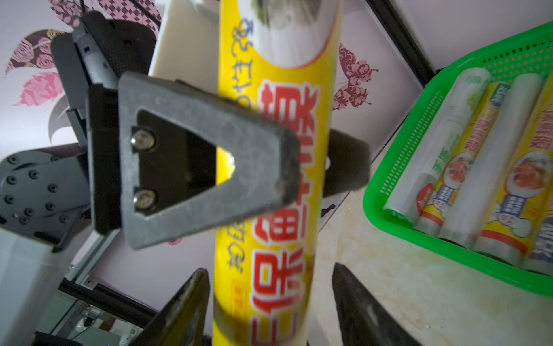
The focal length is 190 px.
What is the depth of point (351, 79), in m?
0.570
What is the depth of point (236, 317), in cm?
6.3
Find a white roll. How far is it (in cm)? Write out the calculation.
Pixel: (429, 160)
Endpoints: (398, 216), (479, 68)
Apparent size = √((479 − 398)² + (216 − 68)²) = 169 px
True size ≈ 30.3 cm
Depth = focal length × true size / apparent size = 190 × 30.3 / 169 = 34.1 cm
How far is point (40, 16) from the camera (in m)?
0.391
